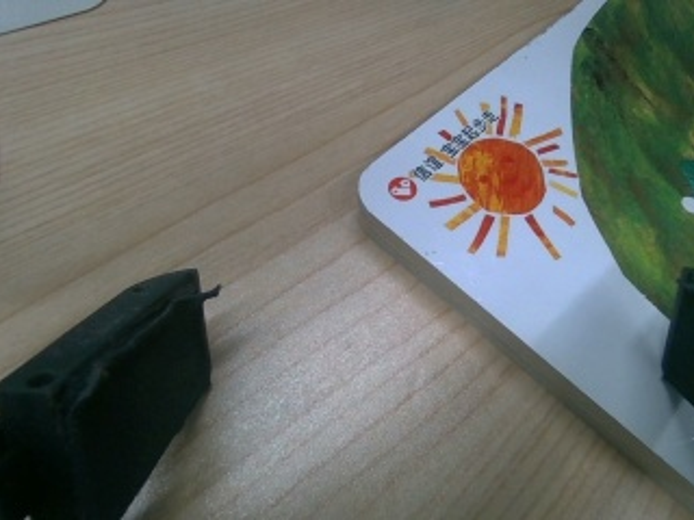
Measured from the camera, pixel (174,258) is 11 cm away.
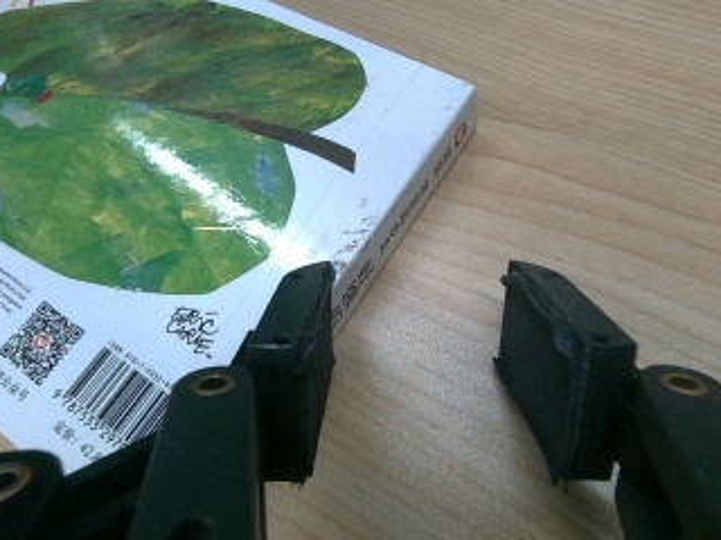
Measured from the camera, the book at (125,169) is 12 cm away.
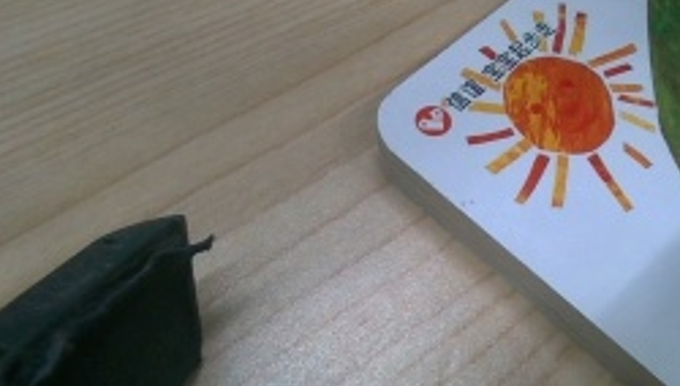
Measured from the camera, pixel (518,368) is 10 cm away.
